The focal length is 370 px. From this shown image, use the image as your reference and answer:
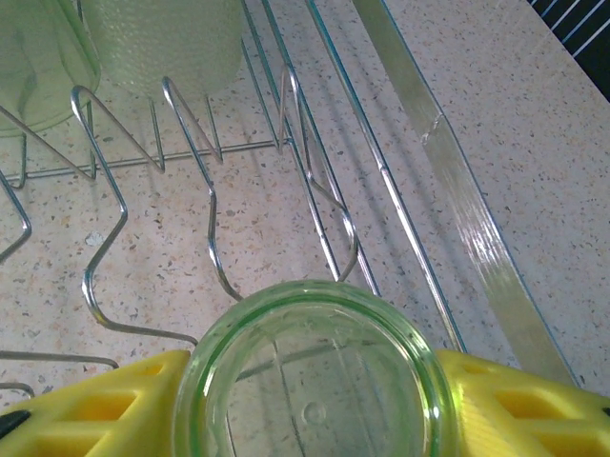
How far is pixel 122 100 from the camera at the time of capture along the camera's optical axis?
0.758 ft

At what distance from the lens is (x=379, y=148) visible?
25.1 cm

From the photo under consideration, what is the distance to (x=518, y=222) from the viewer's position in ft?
0.82

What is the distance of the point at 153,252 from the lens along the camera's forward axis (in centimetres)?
19.5

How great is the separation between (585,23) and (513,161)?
18.0 centimetres

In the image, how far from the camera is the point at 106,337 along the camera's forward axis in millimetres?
173

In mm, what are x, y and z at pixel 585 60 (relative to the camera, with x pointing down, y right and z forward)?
(-158, 256, 339)

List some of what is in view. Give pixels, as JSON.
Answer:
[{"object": "green translucent plastic tumbler", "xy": [315, 381]}]

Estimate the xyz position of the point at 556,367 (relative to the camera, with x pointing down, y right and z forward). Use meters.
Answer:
(0.035, 0.064, 0.094)

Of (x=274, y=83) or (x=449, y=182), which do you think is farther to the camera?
(x=274, y=83)

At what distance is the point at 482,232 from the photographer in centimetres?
10.8

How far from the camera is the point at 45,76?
0.554ft

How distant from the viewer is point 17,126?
0.17 metres

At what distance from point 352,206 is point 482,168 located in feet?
0.35

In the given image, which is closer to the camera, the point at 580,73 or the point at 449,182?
the point at 449,182

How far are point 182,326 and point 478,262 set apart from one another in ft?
0.45

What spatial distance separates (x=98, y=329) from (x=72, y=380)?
23mm

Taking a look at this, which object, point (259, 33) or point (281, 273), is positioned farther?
point (259, 33)
